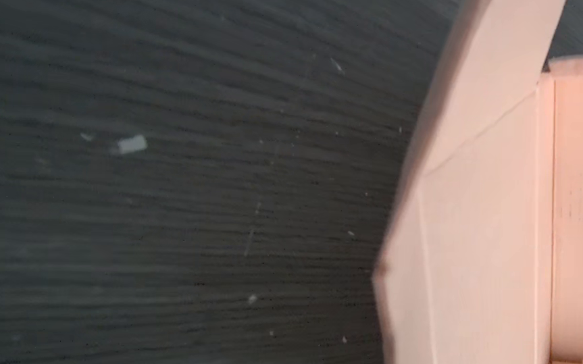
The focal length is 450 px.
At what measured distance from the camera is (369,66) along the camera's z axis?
6.10 inches

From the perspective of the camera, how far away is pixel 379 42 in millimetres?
156

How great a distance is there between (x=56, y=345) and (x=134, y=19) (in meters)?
0.071

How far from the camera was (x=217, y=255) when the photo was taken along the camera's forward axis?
133 mm

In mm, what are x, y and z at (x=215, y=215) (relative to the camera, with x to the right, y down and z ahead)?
(-18, 9, 132)

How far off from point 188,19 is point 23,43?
33 mm

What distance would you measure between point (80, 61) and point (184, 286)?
5.2 centimetres

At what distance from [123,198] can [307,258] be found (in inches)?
1.99

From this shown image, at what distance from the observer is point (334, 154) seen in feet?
0.487

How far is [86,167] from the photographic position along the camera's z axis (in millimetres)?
120

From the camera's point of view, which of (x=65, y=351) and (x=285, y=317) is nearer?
(x=65, y=351)

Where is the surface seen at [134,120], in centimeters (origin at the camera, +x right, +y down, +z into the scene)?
(-3.4, -1.2, 12.4)

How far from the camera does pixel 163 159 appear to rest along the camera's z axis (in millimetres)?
127

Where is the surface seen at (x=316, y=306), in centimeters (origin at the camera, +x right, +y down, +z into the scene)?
(0.9, 3.7, 14.6)

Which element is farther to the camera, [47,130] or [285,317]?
[285,317]

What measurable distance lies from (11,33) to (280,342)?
91 millimetres

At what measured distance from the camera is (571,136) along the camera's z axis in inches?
7.02

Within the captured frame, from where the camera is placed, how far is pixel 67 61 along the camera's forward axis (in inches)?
4.68

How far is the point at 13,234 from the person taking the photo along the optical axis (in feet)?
0.375
